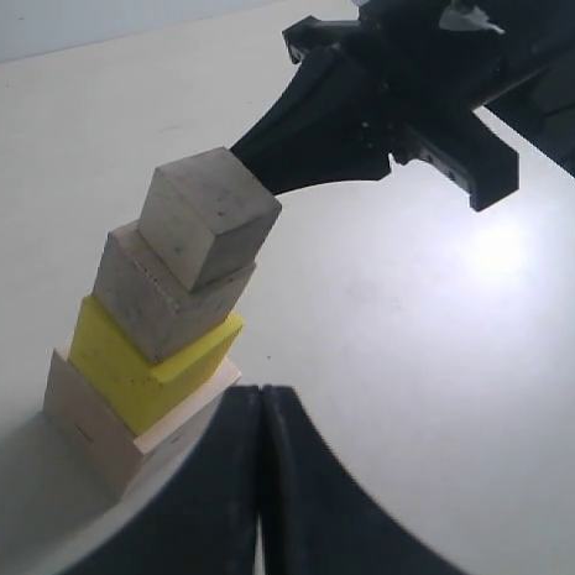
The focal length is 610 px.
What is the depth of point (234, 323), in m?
0.32
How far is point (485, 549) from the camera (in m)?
0.45
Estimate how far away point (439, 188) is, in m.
0.71
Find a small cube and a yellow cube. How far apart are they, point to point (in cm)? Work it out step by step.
Small cube: at (208, 213), depth ≈ 23.7 cm
Yellow cube: at (142, 390), depth ≈ 29.9 cm
Gap in the image plane ≈ 8.9 cm
Depth gap = 29.9 − 23.7 = 6.2 cm
Distance = √(gap in the image plane² + depth gap²) = √(8.9² + 6.2²) = 10.8 cm
